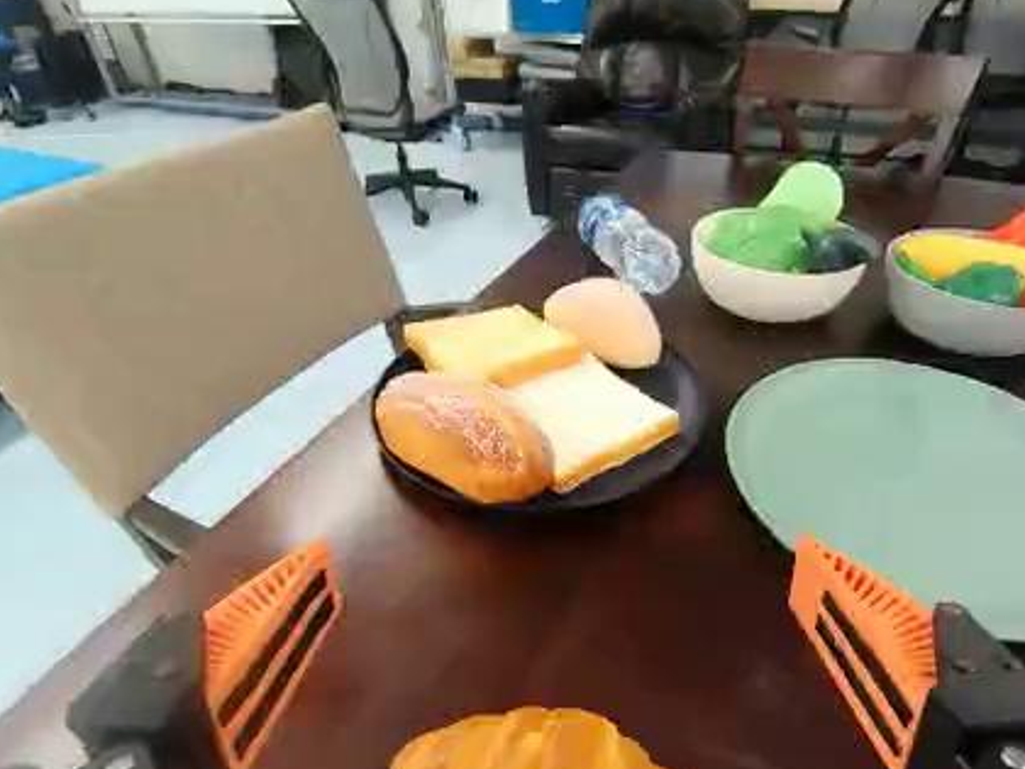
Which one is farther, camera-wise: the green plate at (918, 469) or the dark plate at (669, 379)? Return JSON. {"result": "dark plate"}
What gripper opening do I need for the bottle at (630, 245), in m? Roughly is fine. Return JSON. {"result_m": 0.06}
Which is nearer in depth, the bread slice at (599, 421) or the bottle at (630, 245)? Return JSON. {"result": "bread slice"}
